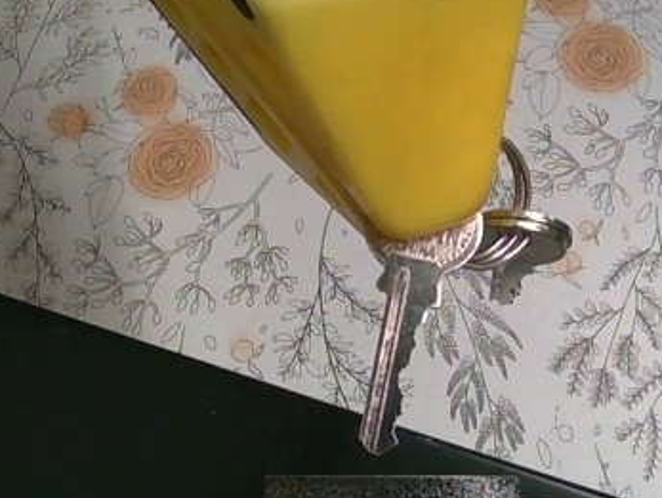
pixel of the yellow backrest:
no yellow backrest visible
key position in the image:
(397, 332)
